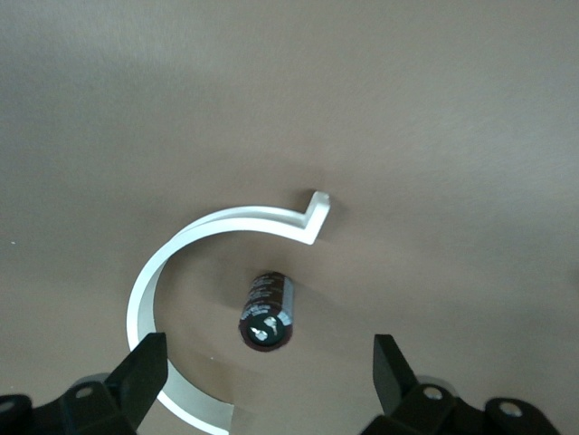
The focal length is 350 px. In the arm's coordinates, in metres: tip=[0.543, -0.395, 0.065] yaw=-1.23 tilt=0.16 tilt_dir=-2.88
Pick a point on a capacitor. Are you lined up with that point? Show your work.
Capacitor: at (267, 312)
Going straight down, the gripper lands at: (273, 327)
Error right in the picture ≈ -0.002 m
Error up in the picture ≈ 0.008 m
Picture right, in the arm's axes = (cos(yaw), sin(yaw)) = (cos(-1.23), sin(-1.23)) = (0.334, -0.942)
Picture up, in the arm's axes = (-sin(yaw), cos(yaw)) = (0.942, 0.334)
Move = error right × picture right + error up × picture up = -0.002 × (0.334, -0.942) + 0.008 × (0.942, 0.334) = (0.007, 0.005) m
Target = tip + move = (0.543, -0.395) + (0.007, 0.005) = (0.550, -0.390) m
Distance to move = √(0.007² + 0.005²) = 0.009 m
Lined up (within 0.02 m)? 0.009 < 0.02, so yes
